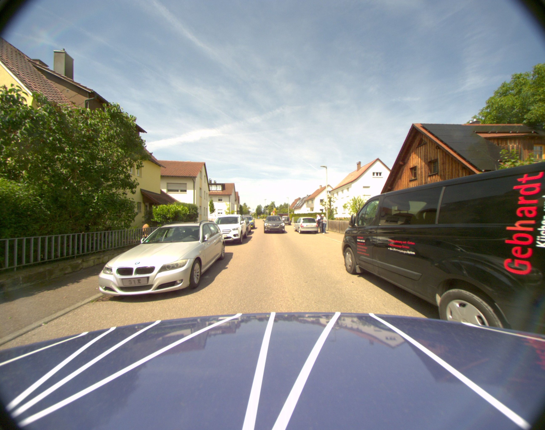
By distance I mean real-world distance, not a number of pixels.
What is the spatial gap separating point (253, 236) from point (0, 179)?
11772 millimetres

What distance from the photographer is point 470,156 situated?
1279cm

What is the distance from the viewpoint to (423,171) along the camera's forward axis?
16.7 metres

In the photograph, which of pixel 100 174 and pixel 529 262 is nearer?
pixel 529 262

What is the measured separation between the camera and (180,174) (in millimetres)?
24509

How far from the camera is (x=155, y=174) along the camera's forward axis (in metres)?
17.1

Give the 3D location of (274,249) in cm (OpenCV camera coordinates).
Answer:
(2, 158, 932)

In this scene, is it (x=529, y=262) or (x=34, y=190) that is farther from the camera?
(x=34, y=190)

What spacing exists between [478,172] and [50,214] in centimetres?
1985

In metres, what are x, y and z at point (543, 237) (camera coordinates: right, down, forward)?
(2.14, 0.16, 1.51)

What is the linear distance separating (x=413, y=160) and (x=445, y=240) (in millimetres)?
19875

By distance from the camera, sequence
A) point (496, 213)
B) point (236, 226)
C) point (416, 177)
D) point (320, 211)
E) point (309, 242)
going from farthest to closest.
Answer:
point (320, 211)
point (416, 177)
point (309, 242)
point (236, 226)
point (496, 213)

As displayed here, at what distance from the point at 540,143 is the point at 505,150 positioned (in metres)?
1.56

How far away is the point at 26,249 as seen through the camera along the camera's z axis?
417cm

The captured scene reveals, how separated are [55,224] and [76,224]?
64 cm

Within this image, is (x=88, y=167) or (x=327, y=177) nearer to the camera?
(x=88, y=167)

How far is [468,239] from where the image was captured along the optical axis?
2.06 meters

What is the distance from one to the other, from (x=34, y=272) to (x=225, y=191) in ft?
131

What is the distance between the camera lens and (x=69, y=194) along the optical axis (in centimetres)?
652

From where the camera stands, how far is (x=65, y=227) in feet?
17.3

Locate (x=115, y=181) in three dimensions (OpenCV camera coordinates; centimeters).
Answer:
(-622, -141, 753)

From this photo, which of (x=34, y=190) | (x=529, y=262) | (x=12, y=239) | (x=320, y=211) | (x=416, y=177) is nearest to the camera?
(x=529, y=262)

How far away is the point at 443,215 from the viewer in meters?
2.34
